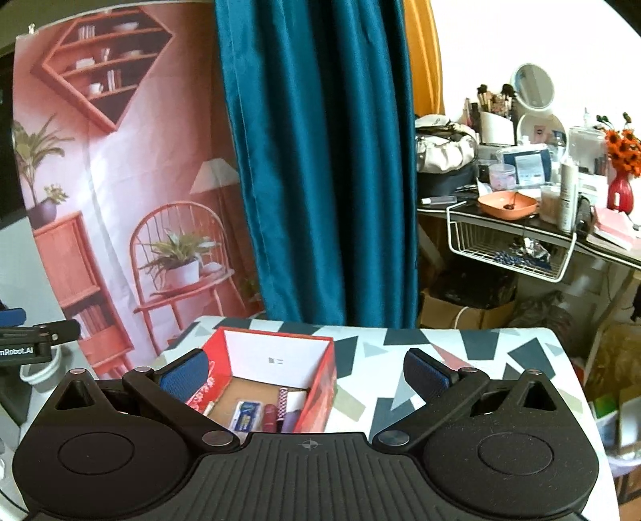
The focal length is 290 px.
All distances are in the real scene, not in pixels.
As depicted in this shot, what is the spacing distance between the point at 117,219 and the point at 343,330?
871 millimetres

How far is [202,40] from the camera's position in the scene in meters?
0.896

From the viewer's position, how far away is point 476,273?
1.025 metres

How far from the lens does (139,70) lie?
2.562 ft

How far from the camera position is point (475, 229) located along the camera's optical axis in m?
0.706

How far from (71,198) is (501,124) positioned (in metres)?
1.503

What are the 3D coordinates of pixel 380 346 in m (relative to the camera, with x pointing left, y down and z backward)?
(-0.172, 0.152, -0.661)

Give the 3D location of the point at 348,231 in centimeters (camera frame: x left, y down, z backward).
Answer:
(-10.3, -11.5, -70.8)

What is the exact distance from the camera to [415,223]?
2.550 feet

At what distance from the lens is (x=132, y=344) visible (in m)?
1.062

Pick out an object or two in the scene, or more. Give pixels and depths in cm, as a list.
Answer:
- blue label (244,415): 48.1 cm
- dark red tube (270,417): 47.8 cm
- checked stick (283,399): 52.6 cm

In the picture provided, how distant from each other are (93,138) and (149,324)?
75.9cm

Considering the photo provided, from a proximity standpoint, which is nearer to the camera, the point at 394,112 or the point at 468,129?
the point at 394,112

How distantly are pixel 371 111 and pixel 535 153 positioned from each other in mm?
548

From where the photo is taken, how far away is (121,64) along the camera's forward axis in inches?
28.49

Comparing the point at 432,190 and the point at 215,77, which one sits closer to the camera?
the point at 432,190

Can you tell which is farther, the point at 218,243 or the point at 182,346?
the point at 218,243

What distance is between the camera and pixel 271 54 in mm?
517
